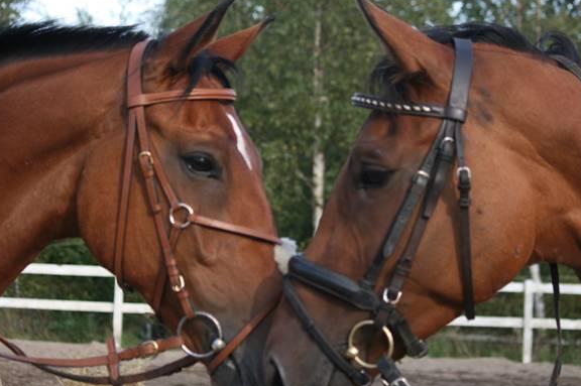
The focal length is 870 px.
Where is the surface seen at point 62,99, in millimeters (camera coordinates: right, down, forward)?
(-934, -384, 3569)

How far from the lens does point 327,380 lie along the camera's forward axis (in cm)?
291

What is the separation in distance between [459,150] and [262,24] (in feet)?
4.46

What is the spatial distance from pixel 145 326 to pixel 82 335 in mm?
1182

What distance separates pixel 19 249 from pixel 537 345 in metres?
12.0

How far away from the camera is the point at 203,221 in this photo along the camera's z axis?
133 inches

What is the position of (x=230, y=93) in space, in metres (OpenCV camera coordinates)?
(-0.25, -0.42, 3.65)

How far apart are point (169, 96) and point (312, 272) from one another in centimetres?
103

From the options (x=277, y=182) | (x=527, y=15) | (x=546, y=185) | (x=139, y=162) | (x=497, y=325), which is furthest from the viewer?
(x=527, y=15)

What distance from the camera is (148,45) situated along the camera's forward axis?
144 inches

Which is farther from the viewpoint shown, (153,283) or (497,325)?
(497,325)

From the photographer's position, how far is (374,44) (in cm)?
1797

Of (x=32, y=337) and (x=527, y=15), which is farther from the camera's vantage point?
(x=527, y=15)

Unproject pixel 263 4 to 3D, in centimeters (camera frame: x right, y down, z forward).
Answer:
(-57, -406, 1867)

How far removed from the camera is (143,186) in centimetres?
344

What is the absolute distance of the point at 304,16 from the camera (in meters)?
17.8

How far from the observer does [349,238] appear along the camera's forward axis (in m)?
2.97

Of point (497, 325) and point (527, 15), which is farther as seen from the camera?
point (527, 15)

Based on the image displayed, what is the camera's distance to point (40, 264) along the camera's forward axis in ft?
44.3

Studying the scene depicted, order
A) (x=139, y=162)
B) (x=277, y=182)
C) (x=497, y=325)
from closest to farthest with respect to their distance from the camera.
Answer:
1. (x=139, y=162)
2. (x=497, y=325)
3. (x=277, y=182)

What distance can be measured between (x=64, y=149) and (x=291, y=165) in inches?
553

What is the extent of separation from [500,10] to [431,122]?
19.8 meters

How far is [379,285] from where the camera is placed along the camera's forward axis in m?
2.90
